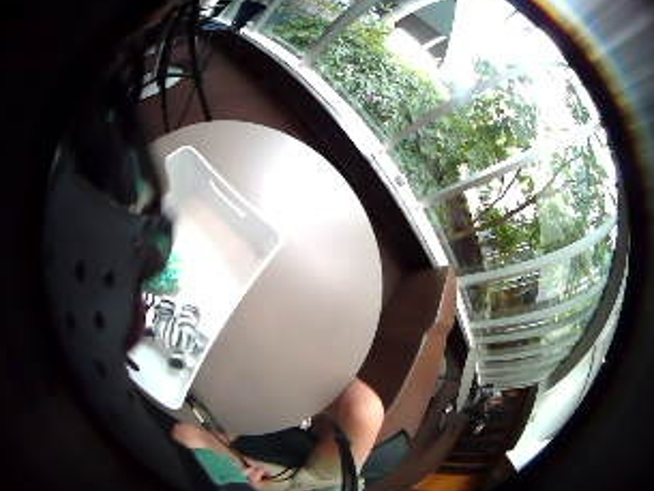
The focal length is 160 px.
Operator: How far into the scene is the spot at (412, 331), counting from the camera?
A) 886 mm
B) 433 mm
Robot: A
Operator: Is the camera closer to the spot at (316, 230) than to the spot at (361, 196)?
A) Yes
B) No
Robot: A
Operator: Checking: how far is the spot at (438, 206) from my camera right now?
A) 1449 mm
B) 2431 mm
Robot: A
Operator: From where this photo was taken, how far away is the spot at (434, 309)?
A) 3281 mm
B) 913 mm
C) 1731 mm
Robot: B
